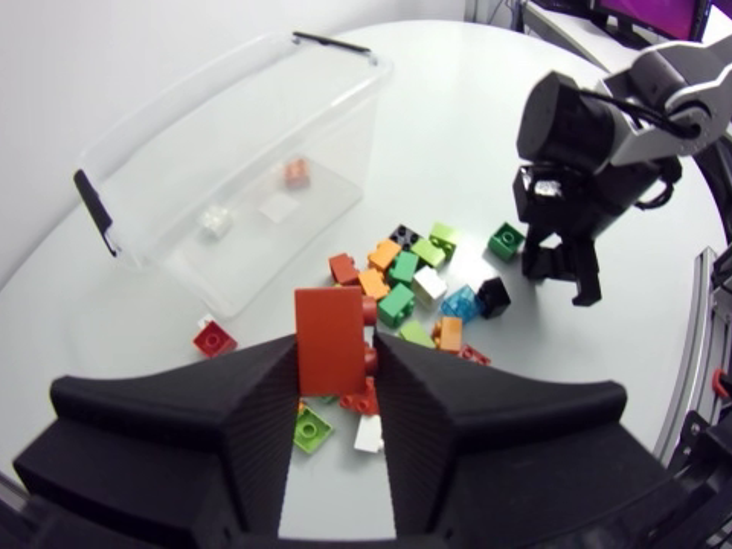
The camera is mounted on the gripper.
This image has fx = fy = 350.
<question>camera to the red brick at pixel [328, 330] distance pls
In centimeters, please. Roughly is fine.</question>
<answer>The camera is 9cm from the red brick at pixel [328, 330].</answer>
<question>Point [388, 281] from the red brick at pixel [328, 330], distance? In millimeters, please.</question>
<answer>About 253mm.</answer>
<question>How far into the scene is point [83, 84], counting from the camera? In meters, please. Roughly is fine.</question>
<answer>Roughly 0.34m from the viewpoint.</answer>
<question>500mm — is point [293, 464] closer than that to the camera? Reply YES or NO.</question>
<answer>YES</answer>
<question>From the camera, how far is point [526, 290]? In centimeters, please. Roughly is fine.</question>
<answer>I'd say 36cm.</answer>
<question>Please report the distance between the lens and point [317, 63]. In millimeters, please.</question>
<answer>Close to 323mm.</answer>
